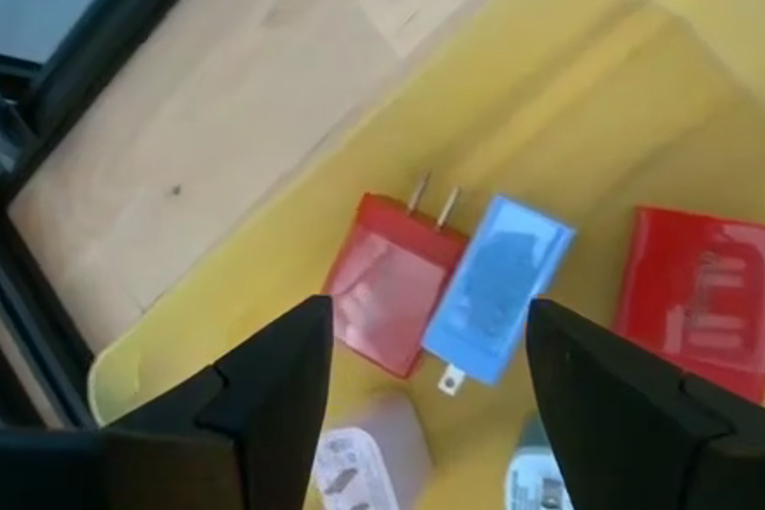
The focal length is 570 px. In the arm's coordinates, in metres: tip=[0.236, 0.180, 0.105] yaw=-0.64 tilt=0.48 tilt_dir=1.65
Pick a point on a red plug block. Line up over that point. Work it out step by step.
Red plug block: pixel (388, 282)
Where the gripper would land: (482, 285)
Gap right in the image ≈ -0.037 m
Gap up in the image ≈ -0.002 m
Image right, in the arm's axes = (cos(yaw), sin(yaw)) = (cos(-0.64), sin(-0.64)) = (0.802, -0.597)
Image up, in the arm's axes = (-sin(yaw), cos(yaw)) = (0.597, 0.802)
Move = gap right · image right + gap up · image up = -0.037 · (0.802, -0.597) + (-0.002) · (0.597, 0.802) = (-0.031, 0.020) m
Goal = tip + move = (0.236, 0.180) + (-0.031, 0.020) = (0.205, 0.200) m
Distance to move = √((-0.031)² + 0.020²) = 0.037 m
Lined up before moving (within 0.02 m)? 0.037 ≥ 0.02, so no
